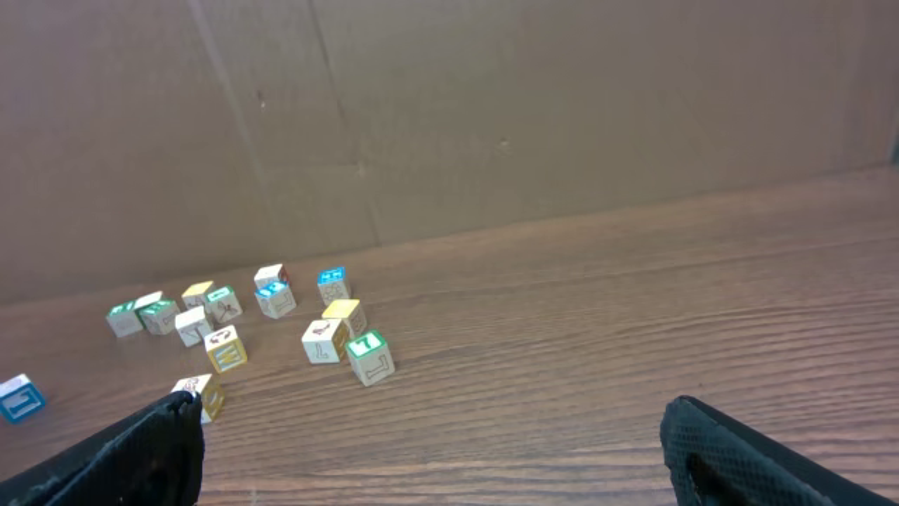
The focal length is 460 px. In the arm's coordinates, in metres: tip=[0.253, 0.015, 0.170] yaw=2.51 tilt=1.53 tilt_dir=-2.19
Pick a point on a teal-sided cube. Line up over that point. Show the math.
Teal-sided cube: pixel (367, 349)
Where the gripper would land: below the image
Offset right in the image ≈ -0.099 m
Offset up in the image ≈ 0.236 m
Image right, in the arm's axes = (cos(yaw), sin(yaw)) = (cos(2.51), sin(2.51)) = (-0.807, 0.590)
Image up, in the arm's axes = (-sin(yaw), cos(yaw)) = (-0.590, -0.807)
Move = offset right × image right + offset up × image up = -0.099 × (-0.807, 0.590) + 0.236 × (-0.590, -0.807) = (-0.059, -0.249) m
Goal = tip + move = (0.253, 0.015) + (-0.059, -0.249) = (0.194, -0.234) m
Length of the move = √((-0.059)² + (-0.249)²) = 0.256 m
Already lined up (within 0.02 m)? 0.256 ≥ 0.02, so no
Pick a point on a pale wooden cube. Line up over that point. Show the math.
Pale wooden cube: pixel (326, 335)
Where the gripper would land: below the image
Offset right in the image ≈ -0.144 m
Offset up in the image ≈ 0.269 m
Image right, in the arm's axes = (cos(yaw), sin(yaw)) = (cos(2.51), sin(2.51)) = (-0.807, 0.590)
Image up, in the arm's axes = (-sin(yaw), cos(yaw)) = (-0.590, -0.807)
Move = offset right × image right + offset up × image up = -0.144 × (-0.807, 0.590) + 0.269 × (-0.590, -0.807) = (-0.043, -0.302) m
Goal = tip + move = (0.253, 0.015) + (-0.043, -0.302) = (0.210, -0.287) m
Length of the move = √((-0.043)² + (-0.302)²) = 0.305 m
Already lined up (within 0.02 m)? 0.305 ≥ 0.02, so no
